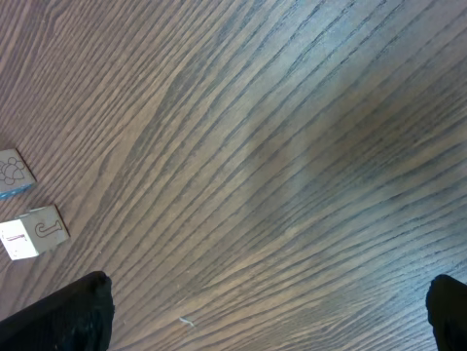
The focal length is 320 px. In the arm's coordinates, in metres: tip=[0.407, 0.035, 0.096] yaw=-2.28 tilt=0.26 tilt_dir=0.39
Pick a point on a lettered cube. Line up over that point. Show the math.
Lettered cube: at (30, 234)
Where the gripper would land: (317, 181)
Error right in the picture ~ -0.208 m
Error up in the picture ~ -0.054 m
Picture right, in the arm's axes = (cos(yaw), sin(yaw)) = (cos(-2.28), sin(-2.28)) = (-0.651, -0.759)
Picture up, in the arm's axes = (-sin(yaw), cos(yaw)) = (0.759, -0.651)
Move = error right * picture right + error up * picture up = -0.208 * (-0.651, -0.759) + (-0.054) * (0.759, -0.651) = (0.094, 0.193) m
Target = tip + move = (0.407, 0.035) + (0.094, 0.193) = (0.501, 0.228) m
Distance to move = sqrt(0.094**2 + 0.193**2) = 0.215 m
Lined up before the move (within 0.02 m)? 0.215 >= 0.02, so no
